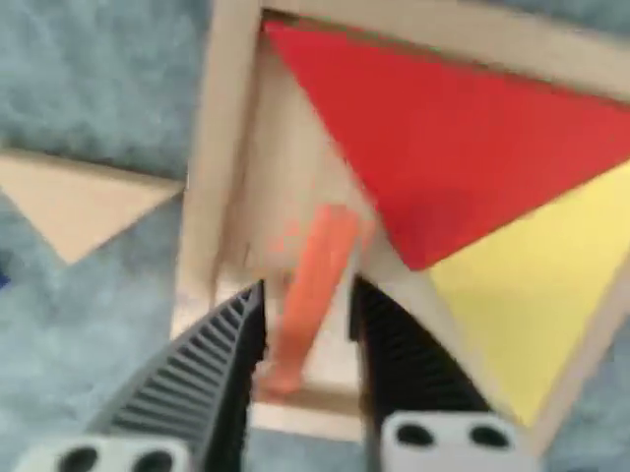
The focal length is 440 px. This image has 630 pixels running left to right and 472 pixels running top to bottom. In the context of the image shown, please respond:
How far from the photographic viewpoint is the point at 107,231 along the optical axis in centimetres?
10.9

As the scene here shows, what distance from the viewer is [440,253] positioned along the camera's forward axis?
0.384ft

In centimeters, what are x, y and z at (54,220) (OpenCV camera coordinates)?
(-6.2, -0.4, 10.8)

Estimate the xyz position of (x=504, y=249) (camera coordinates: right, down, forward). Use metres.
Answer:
(0.051, 0.003, 0.120)

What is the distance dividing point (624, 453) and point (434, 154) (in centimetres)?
14.1

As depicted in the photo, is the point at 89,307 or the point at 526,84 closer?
the point at 526,84

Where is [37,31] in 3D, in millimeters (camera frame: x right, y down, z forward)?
(-61, -45, 98)

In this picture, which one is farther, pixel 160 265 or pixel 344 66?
pixel 160 265

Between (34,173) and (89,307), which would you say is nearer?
(34,173)

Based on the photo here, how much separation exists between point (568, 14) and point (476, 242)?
2.23 inches

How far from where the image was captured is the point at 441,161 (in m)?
0.107

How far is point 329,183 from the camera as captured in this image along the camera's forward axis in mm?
114

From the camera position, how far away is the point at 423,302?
0.129m

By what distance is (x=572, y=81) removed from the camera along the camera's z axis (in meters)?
0.098

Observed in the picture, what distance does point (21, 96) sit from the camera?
0.103m

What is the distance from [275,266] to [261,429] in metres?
0.063

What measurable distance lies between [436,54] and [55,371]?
0.459ft

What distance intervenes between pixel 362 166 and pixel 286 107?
0.90 inches

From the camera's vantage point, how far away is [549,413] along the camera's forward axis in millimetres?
143

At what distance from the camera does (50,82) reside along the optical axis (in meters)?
0.102

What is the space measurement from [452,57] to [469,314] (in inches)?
2.80
